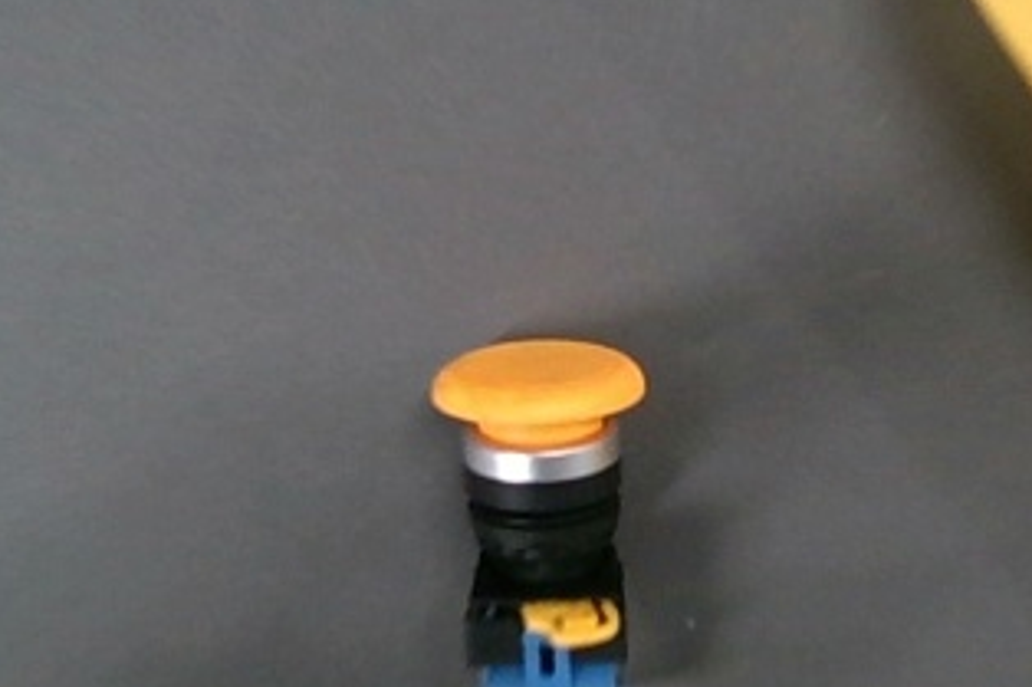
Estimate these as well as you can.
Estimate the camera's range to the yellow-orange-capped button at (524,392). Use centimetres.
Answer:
22.5 centimetres
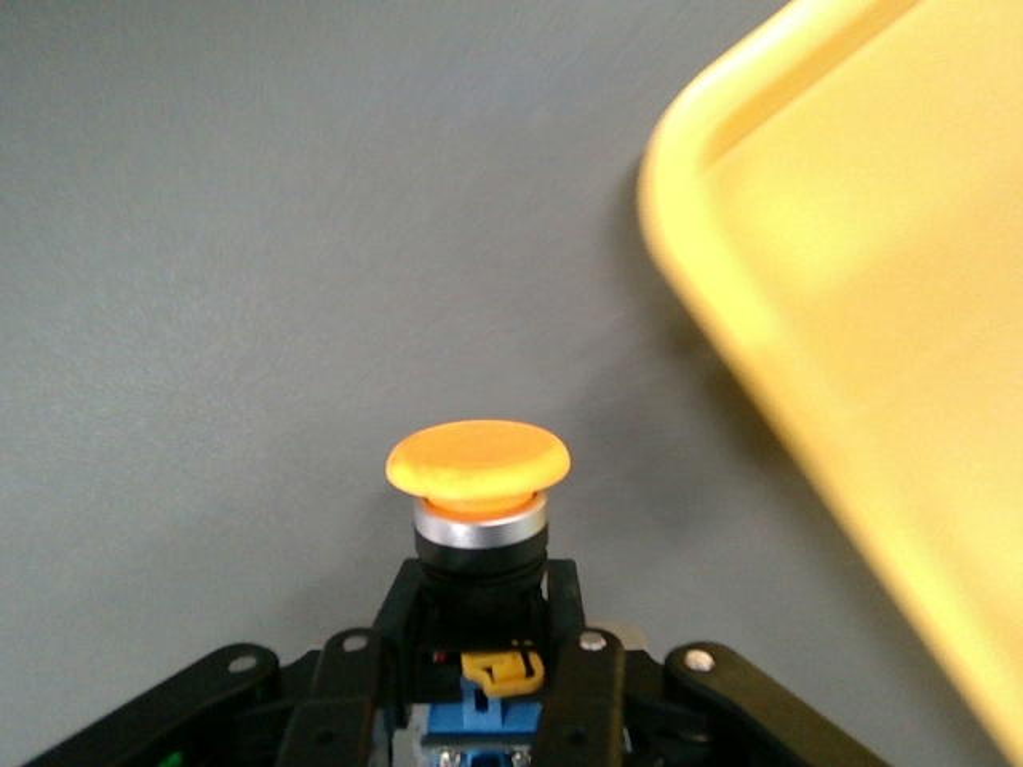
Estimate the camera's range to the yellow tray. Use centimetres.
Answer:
20.5 centimetres
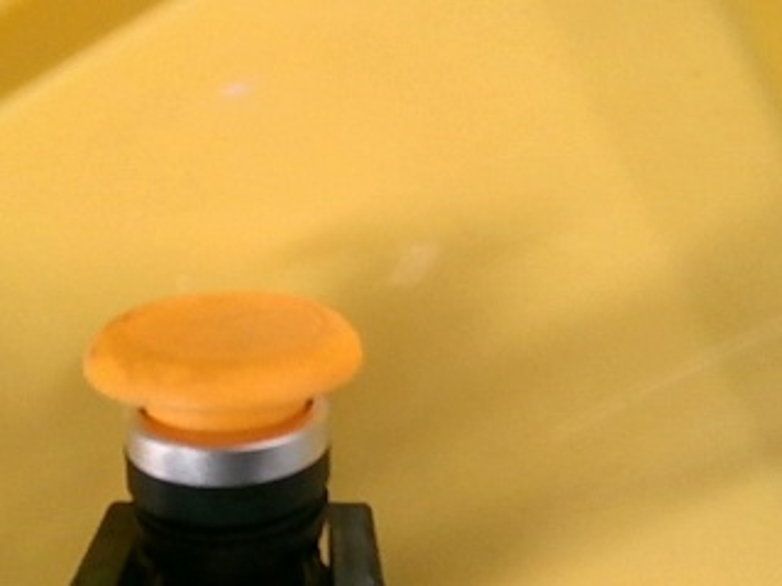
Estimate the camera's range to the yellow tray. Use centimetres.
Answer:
17.0 centimetres
